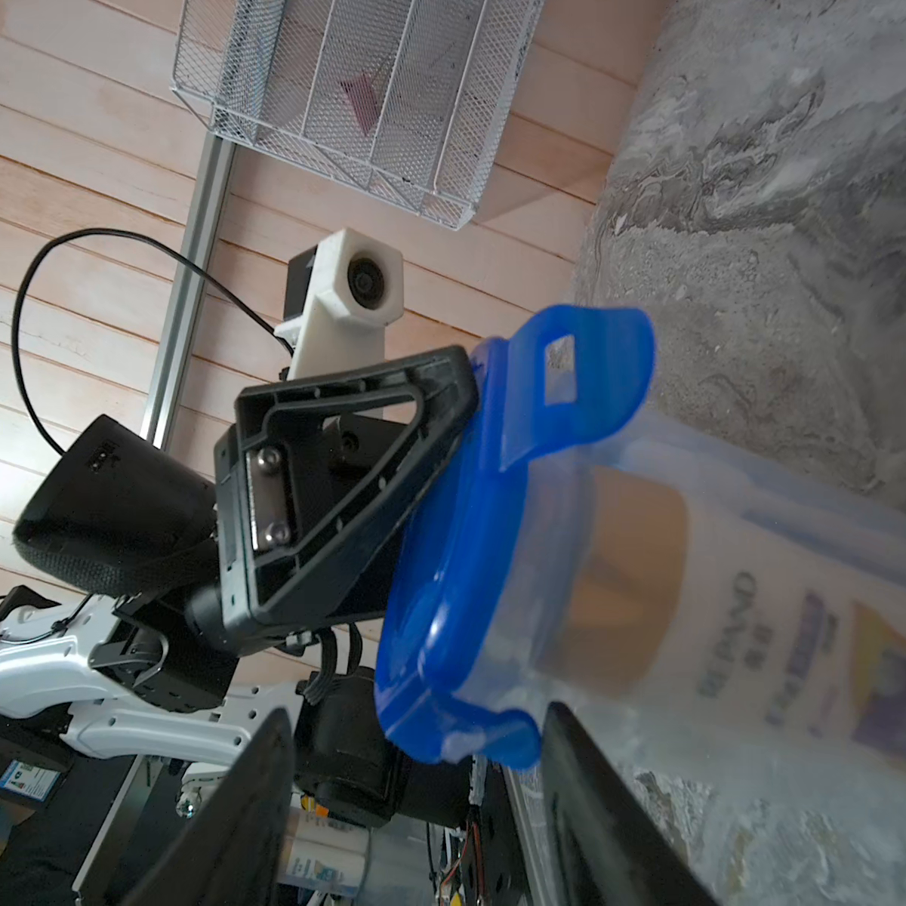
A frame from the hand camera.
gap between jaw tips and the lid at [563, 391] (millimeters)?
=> About 65 mm.
